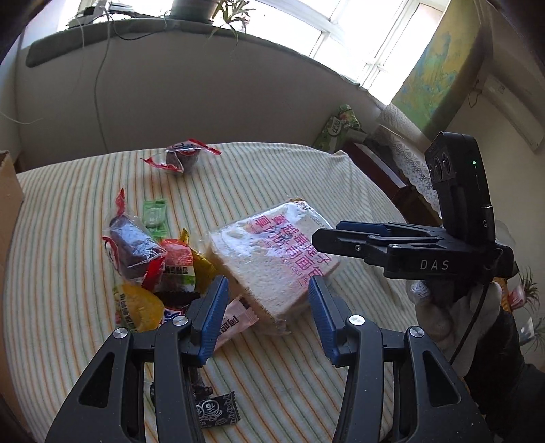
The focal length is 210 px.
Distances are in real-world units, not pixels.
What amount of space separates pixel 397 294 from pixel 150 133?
677mm

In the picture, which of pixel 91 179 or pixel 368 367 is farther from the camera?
pixel 91 179

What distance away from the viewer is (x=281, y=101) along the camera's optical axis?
0.653 m

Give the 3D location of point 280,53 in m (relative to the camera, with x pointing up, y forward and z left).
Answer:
(0.540, 0.490, -0.037)

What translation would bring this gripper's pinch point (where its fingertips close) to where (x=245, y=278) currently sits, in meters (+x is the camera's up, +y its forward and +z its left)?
(0.000, 0.005, 0.015)

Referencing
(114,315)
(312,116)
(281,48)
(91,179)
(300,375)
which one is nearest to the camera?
(114,315)

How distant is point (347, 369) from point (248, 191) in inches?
8.59

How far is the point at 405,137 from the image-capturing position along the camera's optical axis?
1.270m

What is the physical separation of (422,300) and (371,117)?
114.3cm

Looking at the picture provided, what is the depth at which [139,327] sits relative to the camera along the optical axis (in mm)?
103

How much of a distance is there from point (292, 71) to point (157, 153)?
0.588 metres

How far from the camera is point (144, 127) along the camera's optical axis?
0.471m

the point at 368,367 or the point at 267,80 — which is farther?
the point at 267,80

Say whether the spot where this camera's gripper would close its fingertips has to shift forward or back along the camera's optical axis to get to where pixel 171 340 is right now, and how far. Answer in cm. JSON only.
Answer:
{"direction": "back", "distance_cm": 6.8}

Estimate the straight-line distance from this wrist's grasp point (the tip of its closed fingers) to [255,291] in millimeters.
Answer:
11

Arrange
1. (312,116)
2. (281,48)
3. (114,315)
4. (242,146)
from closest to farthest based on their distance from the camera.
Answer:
1. (114,315)
2. (242,146)
3. (281,48)
4. (312,116)

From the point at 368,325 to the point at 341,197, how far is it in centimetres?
28.2

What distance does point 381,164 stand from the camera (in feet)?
2.675

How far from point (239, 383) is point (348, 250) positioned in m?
0.123

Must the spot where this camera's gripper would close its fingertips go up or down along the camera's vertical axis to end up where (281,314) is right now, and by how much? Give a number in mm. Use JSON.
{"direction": "down", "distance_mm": 22}

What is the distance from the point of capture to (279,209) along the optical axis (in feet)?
0.622

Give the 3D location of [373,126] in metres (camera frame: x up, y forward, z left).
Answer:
(0.583, 1.022, -0.617)

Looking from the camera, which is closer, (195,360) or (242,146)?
(195,360)

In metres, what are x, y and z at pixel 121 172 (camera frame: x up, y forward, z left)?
(0.061, 0.190, 0.168)

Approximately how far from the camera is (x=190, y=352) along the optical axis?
0.063 meters

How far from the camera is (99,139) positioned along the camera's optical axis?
404 millimetres

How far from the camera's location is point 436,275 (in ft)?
0.292
